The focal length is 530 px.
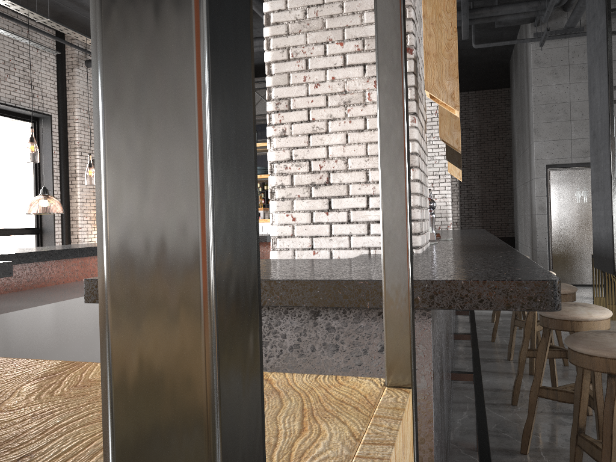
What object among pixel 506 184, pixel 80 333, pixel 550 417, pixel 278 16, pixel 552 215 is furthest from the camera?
pixel 506 184

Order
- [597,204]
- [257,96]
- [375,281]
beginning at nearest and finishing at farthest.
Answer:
[375,281]
[597,204]
[257,96]

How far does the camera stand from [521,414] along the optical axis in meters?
3.37

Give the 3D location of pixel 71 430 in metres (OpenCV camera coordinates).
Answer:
(-0.26, 0.23, 0.59)

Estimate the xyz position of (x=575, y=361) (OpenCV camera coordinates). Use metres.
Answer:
(1.00, 0.53, 1.99)

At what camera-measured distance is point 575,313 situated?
2550 mm

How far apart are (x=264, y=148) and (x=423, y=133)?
7.12 meters

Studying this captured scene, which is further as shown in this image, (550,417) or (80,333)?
(80,333)

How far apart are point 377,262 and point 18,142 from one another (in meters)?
9.28

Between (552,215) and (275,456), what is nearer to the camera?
(275,456)

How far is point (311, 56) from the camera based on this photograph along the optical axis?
2.87 meters

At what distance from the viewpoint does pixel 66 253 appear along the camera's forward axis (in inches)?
181

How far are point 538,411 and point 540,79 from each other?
283 inches

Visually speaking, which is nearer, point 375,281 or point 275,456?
point 275,456

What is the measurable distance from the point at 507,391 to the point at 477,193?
1287 centimetres

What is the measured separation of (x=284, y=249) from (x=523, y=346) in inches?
70.3

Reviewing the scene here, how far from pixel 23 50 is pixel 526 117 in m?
9.17

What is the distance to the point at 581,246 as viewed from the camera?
905 centimetres

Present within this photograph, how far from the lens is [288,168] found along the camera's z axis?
291cm

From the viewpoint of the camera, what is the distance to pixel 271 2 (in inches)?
115

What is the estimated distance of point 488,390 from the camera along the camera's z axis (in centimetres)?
385

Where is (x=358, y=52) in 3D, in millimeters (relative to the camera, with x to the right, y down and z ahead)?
(264, -880, 2804)

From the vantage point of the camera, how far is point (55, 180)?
32.8 feet
